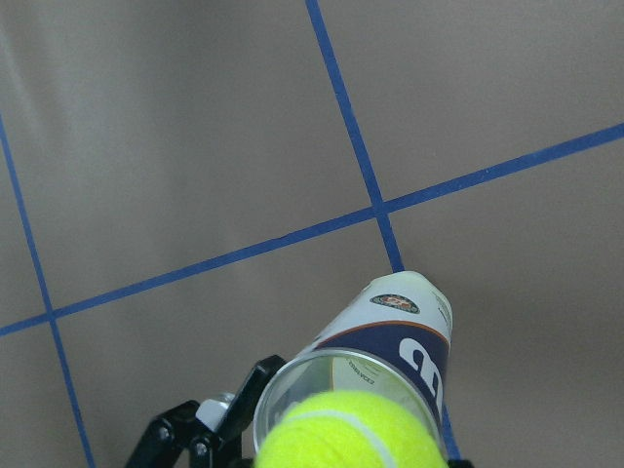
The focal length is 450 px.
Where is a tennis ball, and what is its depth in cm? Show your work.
Location: (341, 428)
Edge pixels: (272, 429), (425, 429)
Apparent size = 425 - 272 = 153 px
Physical size ≈ 4.6 cm
Depth = focal length × physical size / apparent size = 450 × 4.6 / 153 = 13.5 cm
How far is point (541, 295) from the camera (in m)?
0.340
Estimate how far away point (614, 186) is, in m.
0.320
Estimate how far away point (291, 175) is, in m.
0.405
